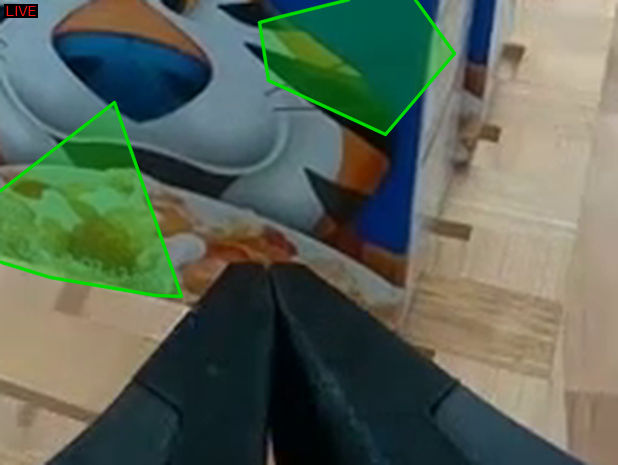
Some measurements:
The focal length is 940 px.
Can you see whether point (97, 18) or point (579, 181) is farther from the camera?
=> point (579, 181)
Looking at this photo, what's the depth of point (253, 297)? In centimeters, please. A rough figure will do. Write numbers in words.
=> nine centimetres
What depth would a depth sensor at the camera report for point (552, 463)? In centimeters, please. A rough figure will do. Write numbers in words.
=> seven centimetres
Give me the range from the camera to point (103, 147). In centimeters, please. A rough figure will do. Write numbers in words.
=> thirteen centimetres
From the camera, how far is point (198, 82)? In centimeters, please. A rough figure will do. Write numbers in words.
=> eleven centimetres
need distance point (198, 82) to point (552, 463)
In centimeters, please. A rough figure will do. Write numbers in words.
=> seven centimetres
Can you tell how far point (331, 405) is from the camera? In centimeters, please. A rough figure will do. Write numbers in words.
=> eight centimetres
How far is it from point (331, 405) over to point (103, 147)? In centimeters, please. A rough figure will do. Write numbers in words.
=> six centimetres
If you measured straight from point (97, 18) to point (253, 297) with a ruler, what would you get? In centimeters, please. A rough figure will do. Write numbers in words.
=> four centimetres
